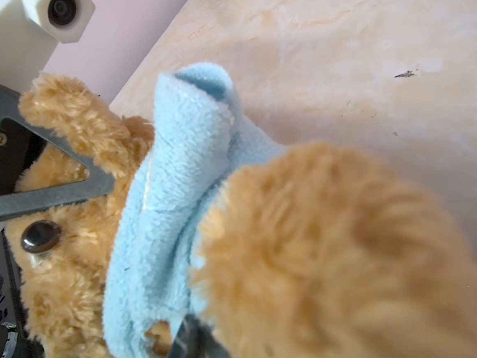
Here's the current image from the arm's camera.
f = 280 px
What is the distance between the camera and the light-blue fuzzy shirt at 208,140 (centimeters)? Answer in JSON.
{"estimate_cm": 8.5}
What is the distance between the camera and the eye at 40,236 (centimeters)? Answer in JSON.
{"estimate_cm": 12.0}
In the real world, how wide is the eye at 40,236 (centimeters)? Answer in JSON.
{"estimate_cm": 1.6}
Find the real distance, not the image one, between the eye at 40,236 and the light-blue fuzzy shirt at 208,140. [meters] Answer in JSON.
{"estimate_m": 0.088}
